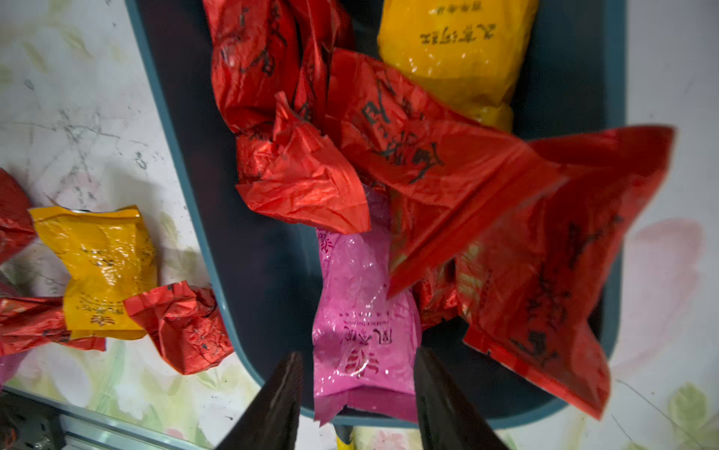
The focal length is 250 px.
Does the TCP fall short of the yellow tea bag @ (103, 247) after 6 centimetres along its heading? (Y/N)
=> Y
For alignment with the yellow tea bag @ (103, 247), what lateral step should the arm take (centimetres)?
=> left: 18.0 centimetres
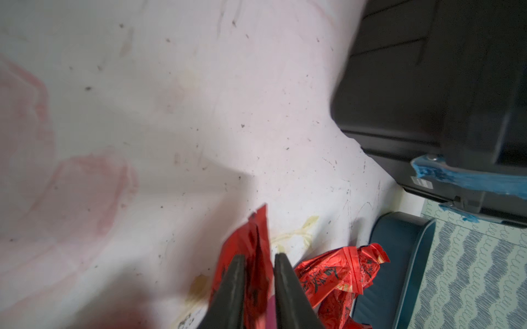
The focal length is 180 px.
Does the TCP fall short of the red sachet @ (335, 275) after 3 centimetres along its heading? (Y/N)
=> Y
For alignment with the red sachet @ (335, 275), what lateral step should the arm take (centimetres)?
=> right: 8.4 centimetres
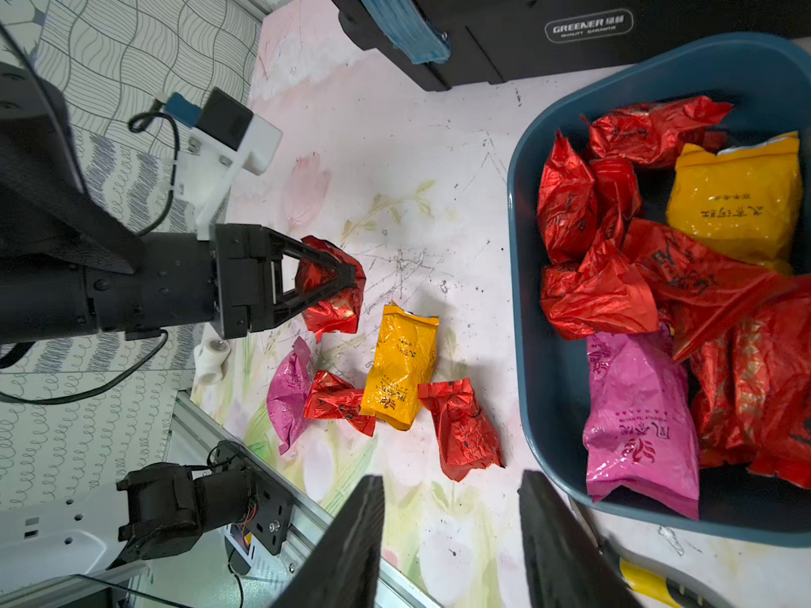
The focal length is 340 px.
Does the TCP fall short of the yellow tea bag @ (404, 359) after 45 centimetres along its heading? (Y/N)
=> N
For alignment with the blue box @ (752, 70), what lateral step should the arm take (centimetres)?
=> right: 16.6 centimetres
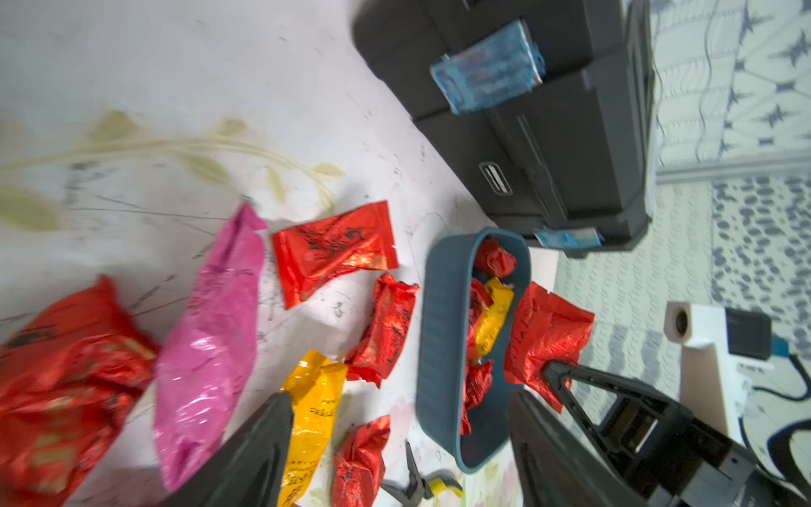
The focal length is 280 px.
Does the TCP fall short of the yellow bag @ (502, 294) after 30 centimetres along its heading? (Y/N)
=> N
For alignment with the yellow bag @ (502, 294), what lateral step should the arm take (centimetres)?
=> right: 13.5 centimetres
